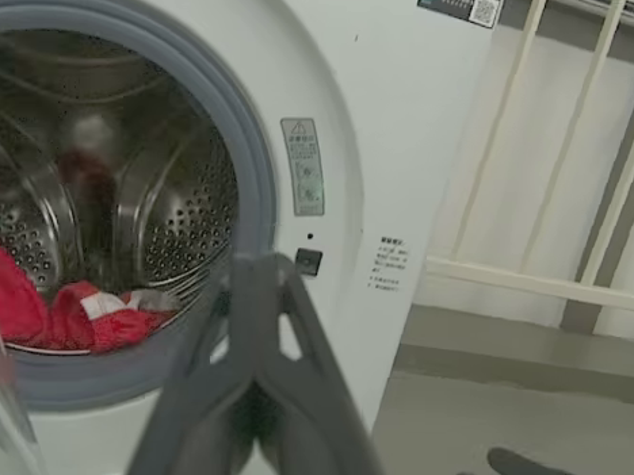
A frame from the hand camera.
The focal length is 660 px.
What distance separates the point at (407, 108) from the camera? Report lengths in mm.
479
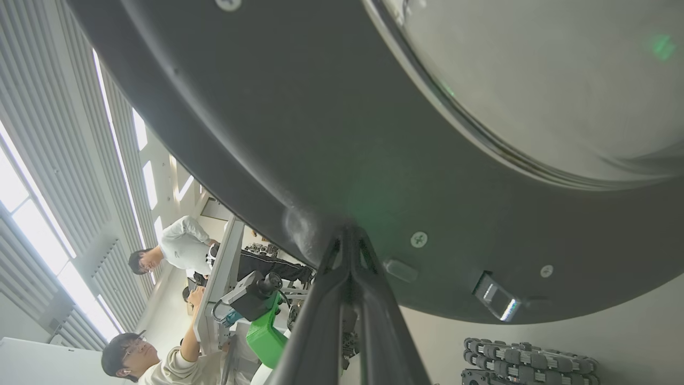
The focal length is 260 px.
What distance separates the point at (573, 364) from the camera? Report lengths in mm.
452
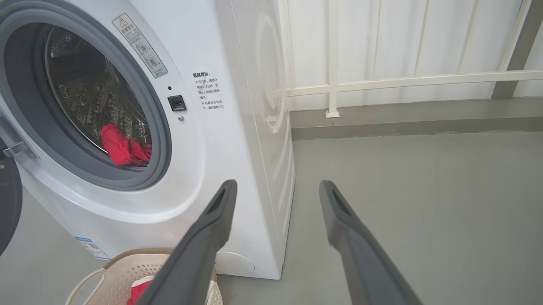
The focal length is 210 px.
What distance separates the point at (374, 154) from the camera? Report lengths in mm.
897
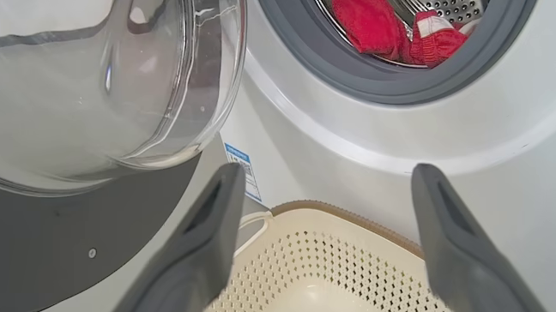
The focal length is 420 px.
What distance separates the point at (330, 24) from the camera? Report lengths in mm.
527
